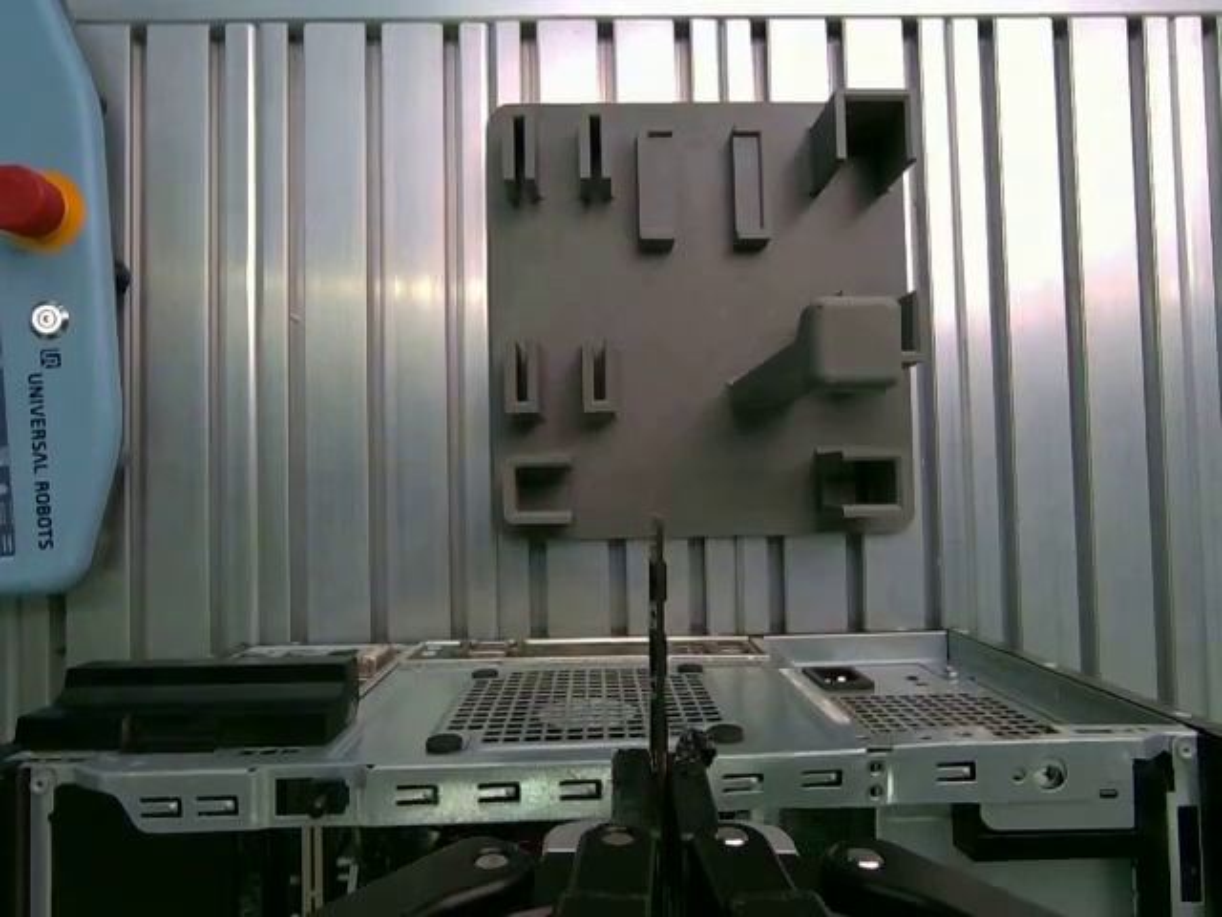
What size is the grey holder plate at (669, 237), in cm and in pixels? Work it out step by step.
True span ≈ 21.4 cm
Edge pixels: (697, 106), (713, 536)
Span in the image = √((713 - 697)² + (536 - 106)²) = 430 px
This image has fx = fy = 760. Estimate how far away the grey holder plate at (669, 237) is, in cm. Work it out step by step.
Distance from the camera = focal length × true span / span in the image = 760 × 21.4 / 430 = 37.8 cm
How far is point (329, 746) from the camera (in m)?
0.22
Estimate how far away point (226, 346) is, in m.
0.37
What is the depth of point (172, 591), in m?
0.37
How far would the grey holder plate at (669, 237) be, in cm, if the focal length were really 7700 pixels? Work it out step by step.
Distance from the camera = focal length × true span / span in the image = 7700 × 21.4 / 430 = 383.2 cm
